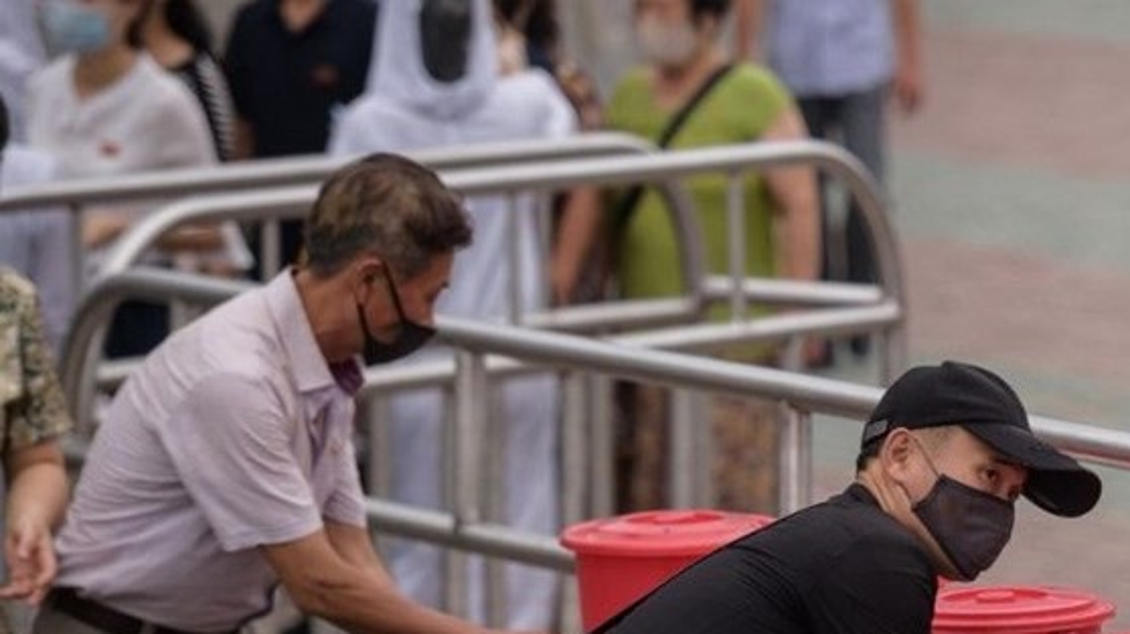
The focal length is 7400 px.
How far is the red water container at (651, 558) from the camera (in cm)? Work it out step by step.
Edge pixels: (580, 629), (766, 517)
Actual size ≈ 34.9 cm
Apparent size = √((766 − 580)² + (629 − 517)²) = 217 px
Depth = focal length × actual size / apparent size = 7400 × 34.9 / 217 = 1190.1 cm
